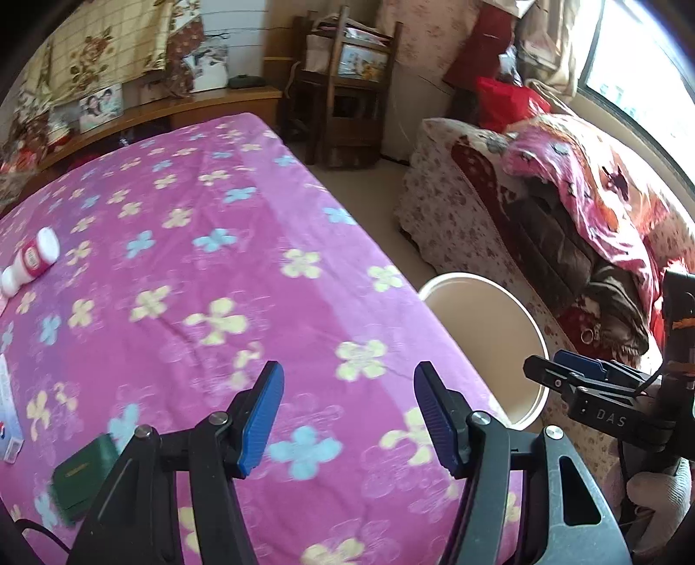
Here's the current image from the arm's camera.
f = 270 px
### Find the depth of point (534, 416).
Approximately 27.4 cm.

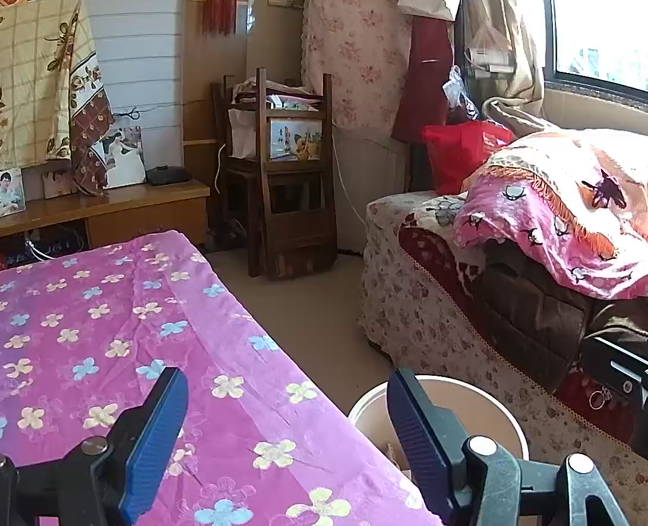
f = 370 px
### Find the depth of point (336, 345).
Approximately 118.3 cm.

